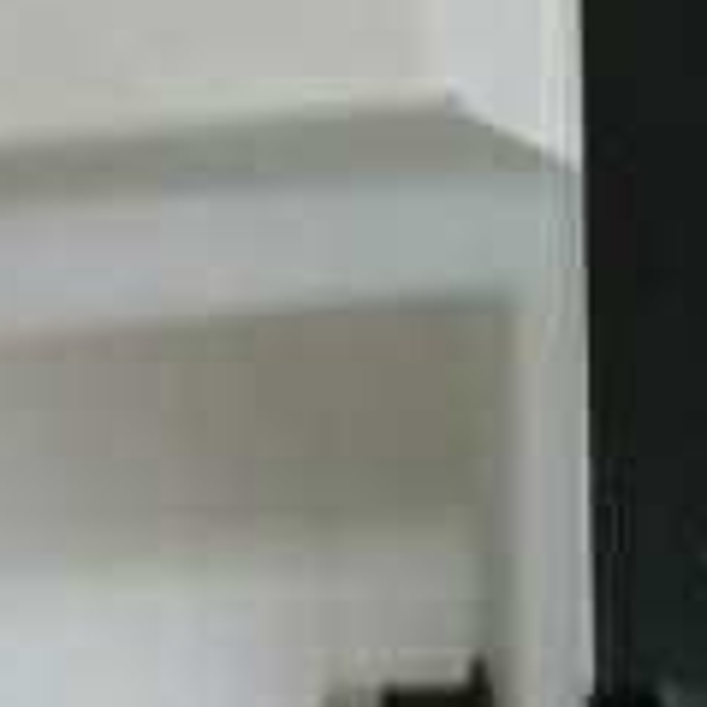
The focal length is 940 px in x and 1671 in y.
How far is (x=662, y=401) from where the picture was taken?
0.18 metres

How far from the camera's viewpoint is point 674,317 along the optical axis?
18.2 cm

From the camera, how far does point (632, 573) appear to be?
7.33 inches

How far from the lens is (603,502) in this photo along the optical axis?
7.17 inches

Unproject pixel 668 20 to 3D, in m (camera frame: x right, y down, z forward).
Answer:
(0.061, -0.036, 0.176)

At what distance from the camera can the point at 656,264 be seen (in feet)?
0.59

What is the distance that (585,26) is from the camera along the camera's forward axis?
0.577 feet

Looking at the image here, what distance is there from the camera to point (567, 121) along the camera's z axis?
6.88 inches

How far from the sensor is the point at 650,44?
0.579ft

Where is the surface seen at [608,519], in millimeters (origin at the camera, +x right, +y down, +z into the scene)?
(51, 19, 184)

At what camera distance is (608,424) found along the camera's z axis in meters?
0.18
